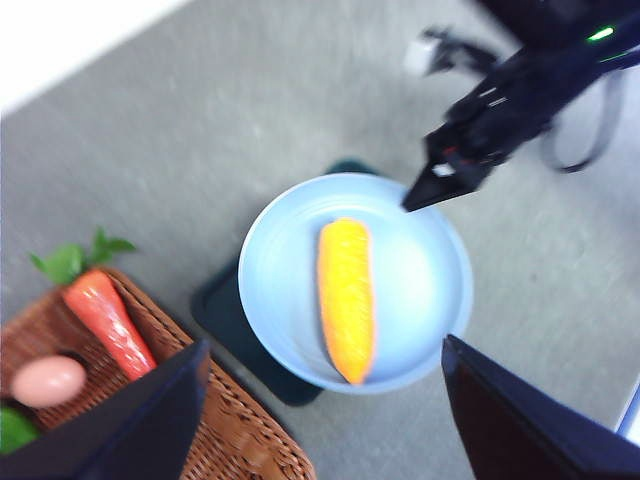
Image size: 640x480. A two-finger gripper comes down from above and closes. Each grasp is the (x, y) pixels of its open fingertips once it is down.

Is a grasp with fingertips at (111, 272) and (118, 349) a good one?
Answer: No

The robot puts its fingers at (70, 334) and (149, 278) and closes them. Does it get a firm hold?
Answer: Yes

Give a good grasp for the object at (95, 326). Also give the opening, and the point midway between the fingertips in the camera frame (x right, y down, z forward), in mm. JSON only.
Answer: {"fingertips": [[72, 333], [154, 285]], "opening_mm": 79, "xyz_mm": [-195, 63, 418]}

